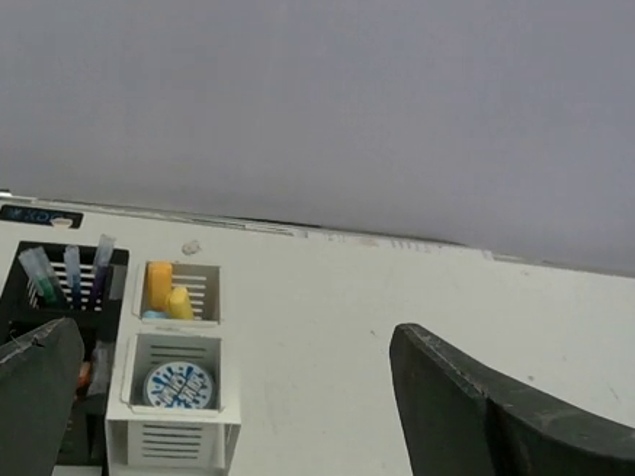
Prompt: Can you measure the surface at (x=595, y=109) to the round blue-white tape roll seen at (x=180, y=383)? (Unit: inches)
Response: about 25.2 in

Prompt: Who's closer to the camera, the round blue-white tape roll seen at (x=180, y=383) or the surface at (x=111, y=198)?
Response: the round blue-white tape roll seen at (x=180, y=383)

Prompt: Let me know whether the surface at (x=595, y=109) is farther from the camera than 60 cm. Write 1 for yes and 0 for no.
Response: 1

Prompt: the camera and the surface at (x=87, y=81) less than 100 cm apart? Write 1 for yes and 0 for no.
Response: 1

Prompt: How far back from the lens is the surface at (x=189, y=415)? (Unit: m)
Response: about 0.440 m

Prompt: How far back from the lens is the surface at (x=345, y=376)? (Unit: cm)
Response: about 67.2 cm

